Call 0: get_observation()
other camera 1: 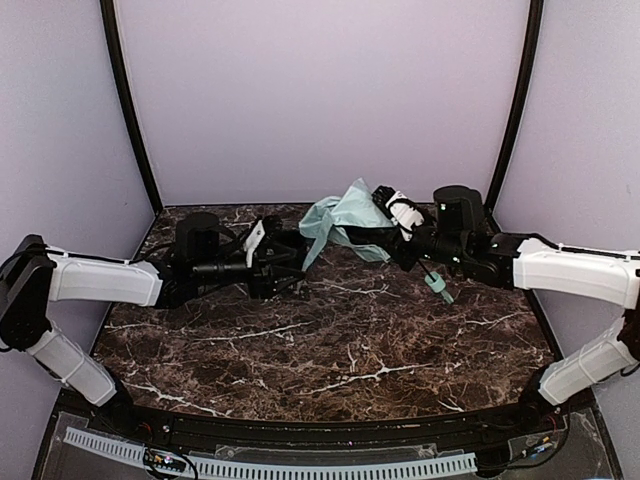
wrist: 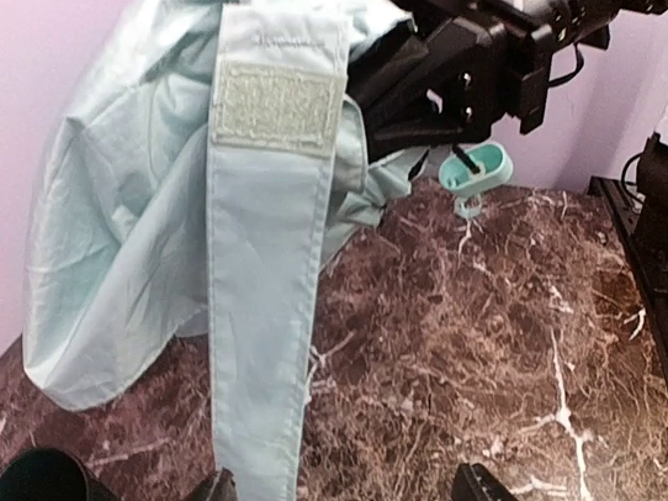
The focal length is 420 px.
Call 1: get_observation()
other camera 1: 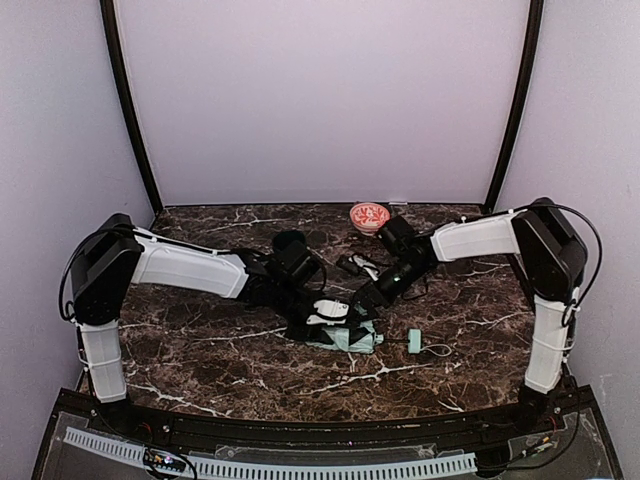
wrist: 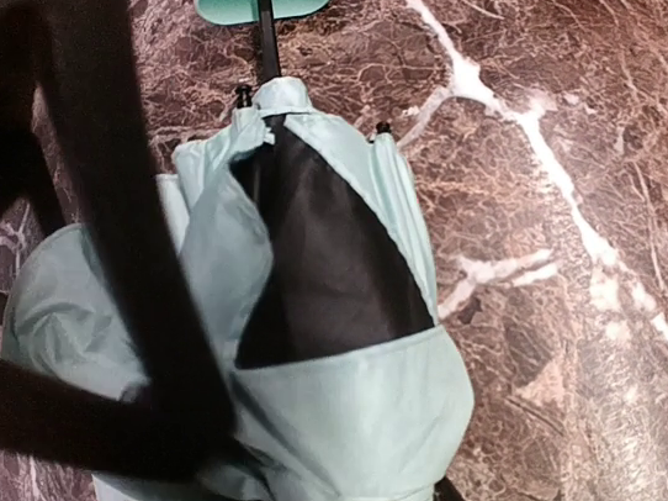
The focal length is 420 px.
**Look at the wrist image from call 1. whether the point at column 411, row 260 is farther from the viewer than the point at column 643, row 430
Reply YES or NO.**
NO

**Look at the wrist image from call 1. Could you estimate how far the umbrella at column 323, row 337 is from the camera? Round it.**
about 0.06 m

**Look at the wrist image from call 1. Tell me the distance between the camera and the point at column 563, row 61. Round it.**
about 0.13 m

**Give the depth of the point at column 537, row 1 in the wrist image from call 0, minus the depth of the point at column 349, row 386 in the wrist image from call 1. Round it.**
0.11 m

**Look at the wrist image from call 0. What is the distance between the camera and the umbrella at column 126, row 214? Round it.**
about 0.11 m

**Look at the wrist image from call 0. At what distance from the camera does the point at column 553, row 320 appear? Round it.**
about 0.38 m

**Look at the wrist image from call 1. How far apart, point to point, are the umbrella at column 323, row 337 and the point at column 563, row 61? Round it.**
about 0.14 m

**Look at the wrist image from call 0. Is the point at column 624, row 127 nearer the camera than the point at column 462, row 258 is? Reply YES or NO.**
NO

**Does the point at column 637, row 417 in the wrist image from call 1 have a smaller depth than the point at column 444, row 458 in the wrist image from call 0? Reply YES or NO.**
YES

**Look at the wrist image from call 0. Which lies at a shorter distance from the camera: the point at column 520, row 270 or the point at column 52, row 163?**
the point at column 52, row 163

